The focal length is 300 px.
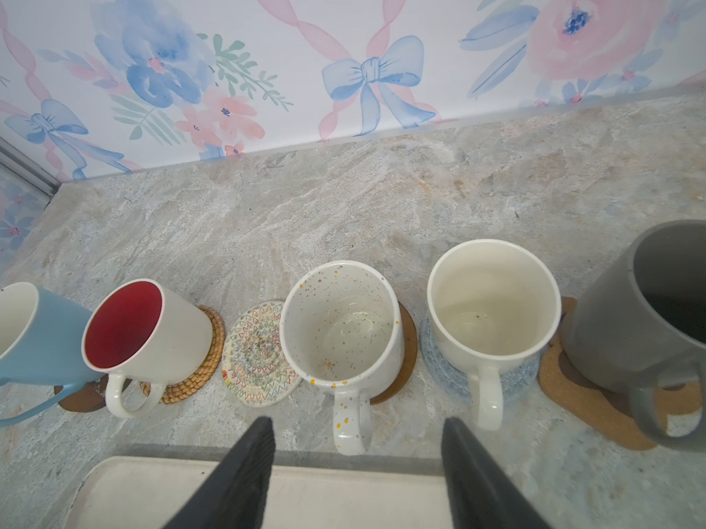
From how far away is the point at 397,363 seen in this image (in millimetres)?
237

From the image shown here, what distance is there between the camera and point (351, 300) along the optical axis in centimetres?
28.7

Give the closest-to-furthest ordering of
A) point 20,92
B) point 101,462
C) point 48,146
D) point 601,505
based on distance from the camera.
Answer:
point 601,505, point 101,462, point 20,92, point 48,146

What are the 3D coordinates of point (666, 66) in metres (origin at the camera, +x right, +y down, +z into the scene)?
(0.415, -0.245, 0.388)

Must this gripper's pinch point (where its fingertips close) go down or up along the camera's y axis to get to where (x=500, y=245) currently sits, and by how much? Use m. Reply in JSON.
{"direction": "up", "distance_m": 0.063}

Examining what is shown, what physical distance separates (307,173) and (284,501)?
0.376 meters

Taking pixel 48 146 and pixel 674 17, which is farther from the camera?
pixel 48 146

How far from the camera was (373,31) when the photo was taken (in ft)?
1.242

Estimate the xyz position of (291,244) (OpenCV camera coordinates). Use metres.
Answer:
(-0.081, -0.024, 0.394)

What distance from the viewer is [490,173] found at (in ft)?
1.245

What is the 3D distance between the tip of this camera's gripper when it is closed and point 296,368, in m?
0.119

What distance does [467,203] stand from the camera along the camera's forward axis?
36.5 centimetres

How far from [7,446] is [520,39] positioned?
0.768 meters

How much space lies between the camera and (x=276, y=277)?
375 millimetres

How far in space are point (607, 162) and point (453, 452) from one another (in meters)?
0.416

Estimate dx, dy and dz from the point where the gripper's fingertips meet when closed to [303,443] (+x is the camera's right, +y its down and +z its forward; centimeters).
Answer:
(-4.6, 10.7, 18.5)

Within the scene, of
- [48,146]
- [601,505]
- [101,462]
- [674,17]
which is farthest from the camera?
[48,146]

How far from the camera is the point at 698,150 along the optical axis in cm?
33.1

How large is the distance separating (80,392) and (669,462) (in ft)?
1.848

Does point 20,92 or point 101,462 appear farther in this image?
point 20,92

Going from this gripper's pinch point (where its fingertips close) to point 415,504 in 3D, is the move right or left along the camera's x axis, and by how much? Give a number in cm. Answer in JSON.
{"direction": "right", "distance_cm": 5.0}

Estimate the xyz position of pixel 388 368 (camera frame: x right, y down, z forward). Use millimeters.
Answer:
(26, 72, 217)

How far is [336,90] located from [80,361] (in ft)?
1.458

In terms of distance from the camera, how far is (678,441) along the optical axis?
16.9 centimetres

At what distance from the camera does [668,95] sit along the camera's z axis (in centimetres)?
37.8

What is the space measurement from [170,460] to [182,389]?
6.4 centimetres

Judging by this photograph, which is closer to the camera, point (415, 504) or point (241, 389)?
point (415, 504)
